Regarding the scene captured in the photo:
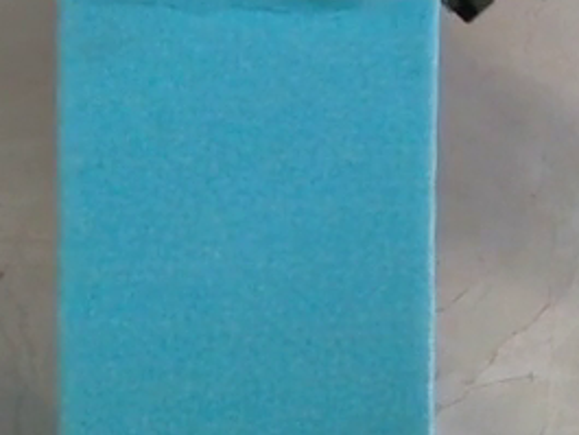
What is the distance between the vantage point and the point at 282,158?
0.065 m

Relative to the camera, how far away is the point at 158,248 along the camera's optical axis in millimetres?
64

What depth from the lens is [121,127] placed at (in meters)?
0.064

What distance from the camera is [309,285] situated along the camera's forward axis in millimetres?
65

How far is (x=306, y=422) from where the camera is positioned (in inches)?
2.56

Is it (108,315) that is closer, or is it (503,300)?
(108,315)

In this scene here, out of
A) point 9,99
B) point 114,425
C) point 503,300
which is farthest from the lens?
point 503,300

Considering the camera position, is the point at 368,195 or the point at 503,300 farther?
the point at 503,300

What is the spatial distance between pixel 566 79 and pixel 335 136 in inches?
13.41

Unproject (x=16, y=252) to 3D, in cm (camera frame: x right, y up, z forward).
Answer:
(-8.8, -1.1, 27.0)

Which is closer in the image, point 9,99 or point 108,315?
point 108,315

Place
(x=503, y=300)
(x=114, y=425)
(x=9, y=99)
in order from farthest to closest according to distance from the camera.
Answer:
(x=503, y=300) → (x=9, y=99) → (x=114, y=425)

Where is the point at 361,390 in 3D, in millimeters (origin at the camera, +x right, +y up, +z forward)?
(5, -13, 66)

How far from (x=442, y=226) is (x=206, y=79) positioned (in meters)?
0.276

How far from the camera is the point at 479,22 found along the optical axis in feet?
1.226

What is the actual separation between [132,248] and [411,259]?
0.070 ft

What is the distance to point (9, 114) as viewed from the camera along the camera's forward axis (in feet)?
0.933

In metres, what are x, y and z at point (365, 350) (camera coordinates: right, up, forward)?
(0.006, -0.010, 0.066)

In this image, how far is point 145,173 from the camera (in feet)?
0.210

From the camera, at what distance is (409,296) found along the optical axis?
6.6 centimetres

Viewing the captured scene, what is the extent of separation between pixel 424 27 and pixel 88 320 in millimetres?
34

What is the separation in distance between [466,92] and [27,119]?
17.7 cm
